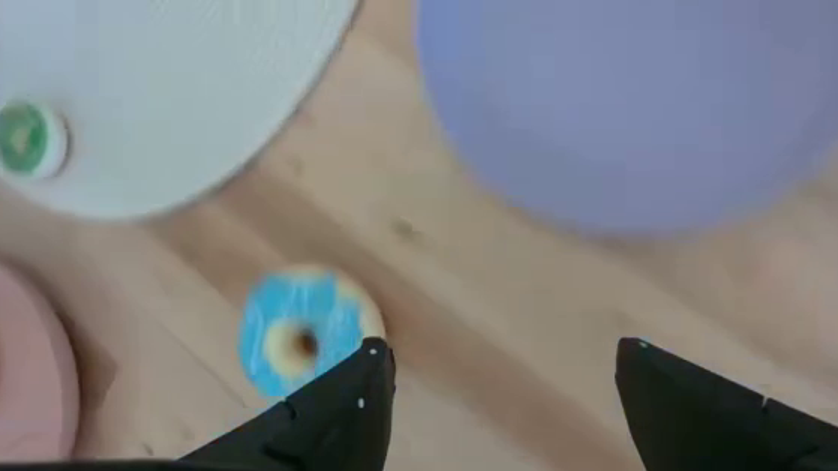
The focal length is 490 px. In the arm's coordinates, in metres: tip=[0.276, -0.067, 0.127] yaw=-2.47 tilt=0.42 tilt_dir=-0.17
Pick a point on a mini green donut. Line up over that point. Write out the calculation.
Mini green donut: pixel (30, 135)
Where the gripper would land: (558, 298)
Gap right in the image ≈ -0.337 m
Gap up in the image ≈ 0.097 m
Image right, in the arm's axes = (cos(yaw), sin(yaw)) = (cos(-2.47), sin(-2.47)) = (-0.783, -0.622)
Image up, in the arm's axes = (-sin(yaw), cos(yaw)) = (0.622, -0.783)
Move = gap right * image right + gap up * image up = -0.337 * (-0.783, -0.622) + 0.097 * (0.622, -0.783) = (0.324, 0.134) m
Goal = tip + move = (0.276, -0.067) + (0.324, 0.134) = (0.600, 0.067) m
Distance to move = sqrt(0.324^2 + 0.134^2) = 0.351 m
Already lined up (within 0.02 m)? 0.351 >= 0.02, so no
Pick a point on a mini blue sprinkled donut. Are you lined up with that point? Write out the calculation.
Mini blue sprinkled donut: pixel (311, 320)
Where the gripper would land: (558, 298)
Gap right in the image ≈ -0.122 m
Gap up in the image ≈ -0.013 m
Image right, in the arm's axes = (cos(yaw), sin(yaw)) = (cos(-2.47), sin(-2.47)) = (-0.783, -0.622)
Image up, in the arm's axes = (-sin(yaw), cos(yaw)) = (0.622, -0.783)
Move = gap right * image right + gap up * image up = -0.122 * (-0.783, -0.622) + (-0.013) * (0.622, -0.783) = (0.087, 0.086) m
Goal = tip + move = (0.276, -0.067) + (0.087, 0.086) = (0.363, 0.019) m
Distance to move = sqrt(0.087^2 + 0.086^2) = 0.122 m
Lined up (within 0.02 m)? 0.122 >= 0.02, so no
